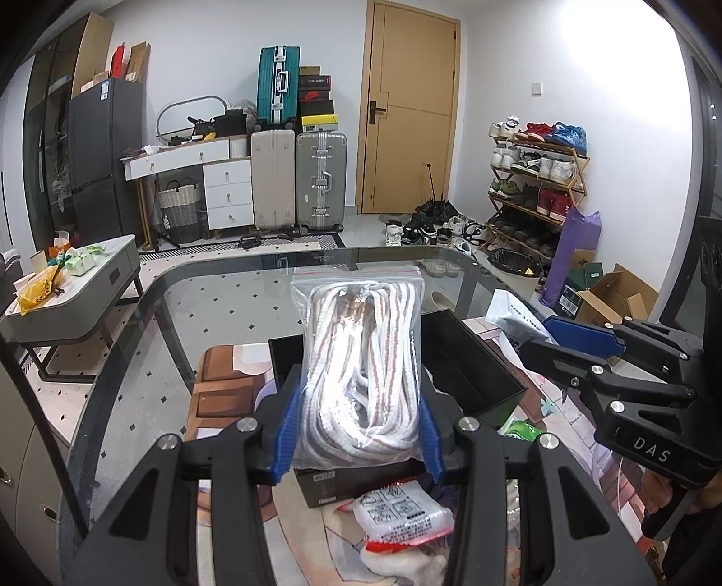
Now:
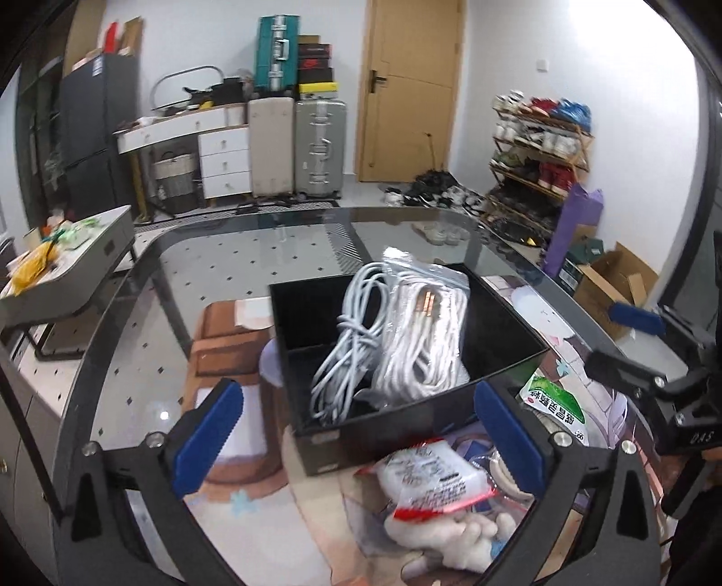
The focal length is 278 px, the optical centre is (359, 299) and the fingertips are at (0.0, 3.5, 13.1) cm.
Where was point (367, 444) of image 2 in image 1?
[346, 484]
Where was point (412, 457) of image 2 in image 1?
[384, 497]
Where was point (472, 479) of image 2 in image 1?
[437, 516]
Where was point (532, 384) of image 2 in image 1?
[509, 427]
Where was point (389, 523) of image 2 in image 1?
[363, 553]
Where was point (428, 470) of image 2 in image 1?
[397, 509]
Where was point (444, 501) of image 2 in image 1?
[411, 535]
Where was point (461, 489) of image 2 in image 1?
[427, 525]
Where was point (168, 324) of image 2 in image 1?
[171, 354]
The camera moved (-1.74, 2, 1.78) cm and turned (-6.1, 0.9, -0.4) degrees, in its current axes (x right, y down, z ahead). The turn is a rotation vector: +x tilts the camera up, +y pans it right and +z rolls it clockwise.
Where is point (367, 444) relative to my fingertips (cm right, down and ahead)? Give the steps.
Match in image 1: (346, 484)
Lens distortion: too large to triangulate
Estimated depth ≈ 14.3 cm
Right of the camera ≈ 0.4 cm
Down from the camera ≈ 8.3 cm
Offset = (right, down, depth) - fingertips = (0.4, 8.3, 14.3) - (0.0, 3.5, 13.1) = (0.4, 4.8, 1.2) cm
Between the fingers? no
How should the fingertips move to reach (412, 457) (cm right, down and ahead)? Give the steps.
Match in image 1: (384, 497)
Lens distortion: significant, but it mostly cancels in the depth
Corrected for the turn = (384, 497) rotated by (6.1, -0.9, 0.4) degrees = (377, 455)
Disparity in x = 377 - 412 = -35 px
Pixels from centre = 377 - 359 = 18 px
Depth = (focal length × move right - pixels from centre × move ahead) / disparity = (278 × (-1.74) - 18 × 1.78) / (-35) = (-483.72 - 32.04) / (-35) = -515.76 / (-35) = 14.7 cm
Right of the camera ≈ 3.2 cm
Down from the camera ≈ 9.6 cm
Offset = (right, down, depth) - fingertips = (3.2, 9.6, 14.7) - (0.0, 3.5, 13.1) = (3.2, 6.1, 1.6) cm
Between the fingers? no
